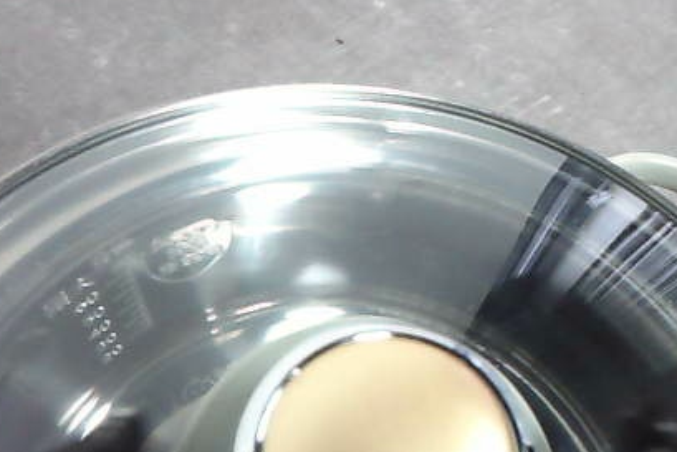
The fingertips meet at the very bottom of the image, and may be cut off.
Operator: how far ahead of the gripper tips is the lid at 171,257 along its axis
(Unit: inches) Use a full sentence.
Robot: Moving straight along its axis, the tool tip reaches the level of the lid at 171,257 after 3.2 inches.
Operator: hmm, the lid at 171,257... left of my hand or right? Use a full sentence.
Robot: Compared with the jaws, the lid at 171,257 is off to the left.
